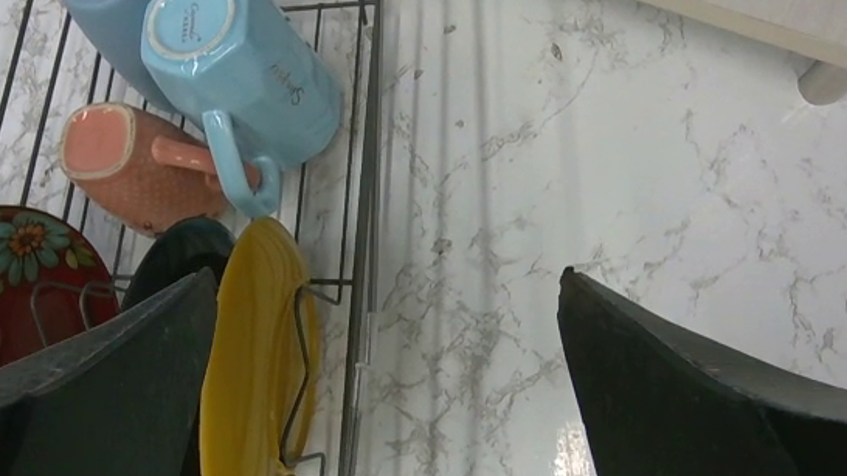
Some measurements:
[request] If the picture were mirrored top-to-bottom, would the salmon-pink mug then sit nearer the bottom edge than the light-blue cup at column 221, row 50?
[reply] no
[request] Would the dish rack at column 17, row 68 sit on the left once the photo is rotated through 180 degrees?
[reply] no
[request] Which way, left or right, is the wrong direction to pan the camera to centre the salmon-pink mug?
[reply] right
